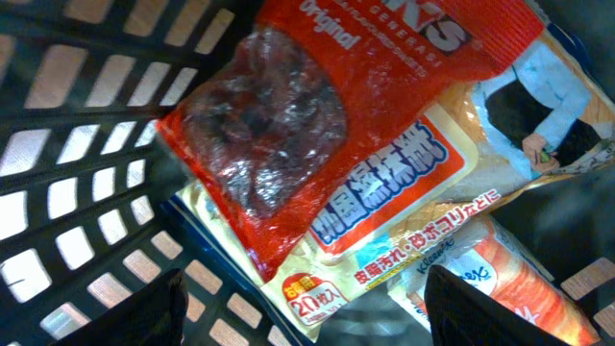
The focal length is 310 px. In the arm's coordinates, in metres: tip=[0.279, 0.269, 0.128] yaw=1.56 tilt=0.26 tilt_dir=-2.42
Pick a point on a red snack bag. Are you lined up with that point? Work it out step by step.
Red snack bag: pixel (344, 63)
Going straight down, the gripper lands at: (331, 201)
Offset right in the image ≈ 0.006 m
Offset up in the image ≈ 0.067 m
Image right, in the arm's axes = (cos(yaw), sin(yaw)) = (cos(1.56), sin(1.56)) = (0.011, 1.000)
Image up, in the arm's axes = (-sin(yaw), cos(yaw)) = (-1.000, 0.011)
Move = offset right × image right + offset up × image up = 0.006 × (0.011, 1.000) + 0.067 × (-1.000, 0.011) = (-0.067, 0.007) m
New position = tip + move = (0.279, 0.269) + (-0.067, 0.007) = (0.212, 0.276) m
Distance to move = √((-0.067)² + 0.007²) = 0.067 m
Lined up (within 0.02 m)? 0.067 ≥ 0.02, so no
